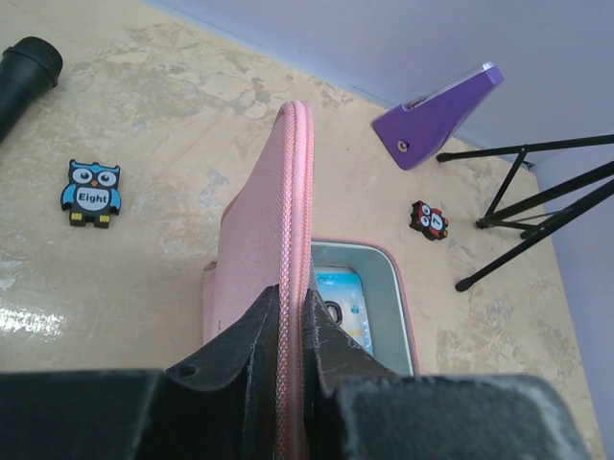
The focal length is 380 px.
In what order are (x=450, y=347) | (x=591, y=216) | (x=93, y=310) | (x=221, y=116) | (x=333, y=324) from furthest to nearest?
1. (x=591, y=216)
2. (x=450, y=347)
3. (x=221, y=116)
4. (x=93, y=310)
5. (x=333, y=324)

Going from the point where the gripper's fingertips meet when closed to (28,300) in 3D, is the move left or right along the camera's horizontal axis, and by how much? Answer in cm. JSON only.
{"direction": "left", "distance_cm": 25.8}

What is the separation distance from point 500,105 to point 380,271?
499mm

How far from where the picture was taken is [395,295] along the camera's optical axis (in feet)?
1.525

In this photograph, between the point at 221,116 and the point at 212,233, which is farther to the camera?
the point at 221,116

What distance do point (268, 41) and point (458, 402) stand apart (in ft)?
2.198

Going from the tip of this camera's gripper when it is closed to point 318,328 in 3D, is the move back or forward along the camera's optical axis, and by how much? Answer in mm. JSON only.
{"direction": "back", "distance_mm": 49}

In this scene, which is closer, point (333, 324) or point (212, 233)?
point (333, 324)

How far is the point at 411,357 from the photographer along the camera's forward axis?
0.436 metres

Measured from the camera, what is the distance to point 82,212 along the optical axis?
37.7 cm

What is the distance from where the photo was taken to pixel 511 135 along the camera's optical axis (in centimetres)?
83.4

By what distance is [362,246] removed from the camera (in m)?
0.461

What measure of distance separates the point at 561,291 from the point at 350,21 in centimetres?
68.4

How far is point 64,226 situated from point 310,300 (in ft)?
1.185

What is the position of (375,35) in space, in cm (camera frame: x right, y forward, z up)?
(10.3, 61.1, 32.5)

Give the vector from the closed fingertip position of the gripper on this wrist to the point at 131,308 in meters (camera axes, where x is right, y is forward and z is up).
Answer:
(-0.180, 0.237, -0.053)

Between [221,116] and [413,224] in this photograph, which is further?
[413,224]

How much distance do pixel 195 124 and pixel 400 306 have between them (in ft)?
1.167

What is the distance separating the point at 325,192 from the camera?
56.5 cm

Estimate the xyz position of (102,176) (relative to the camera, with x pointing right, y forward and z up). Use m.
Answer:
(-0.226, 0.398, 0.060)

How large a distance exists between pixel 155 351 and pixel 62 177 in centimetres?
21.0

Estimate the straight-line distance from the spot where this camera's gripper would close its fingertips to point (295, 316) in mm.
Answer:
23

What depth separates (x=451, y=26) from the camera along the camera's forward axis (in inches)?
23.46

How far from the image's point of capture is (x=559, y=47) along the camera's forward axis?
63.1cm

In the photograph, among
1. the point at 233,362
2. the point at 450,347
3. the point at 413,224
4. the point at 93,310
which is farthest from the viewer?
the point at 413,224

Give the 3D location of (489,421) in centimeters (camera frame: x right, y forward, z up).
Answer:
(1.5, 3.1, -1.6)

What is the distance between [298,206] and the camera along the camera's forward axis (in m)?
0.143
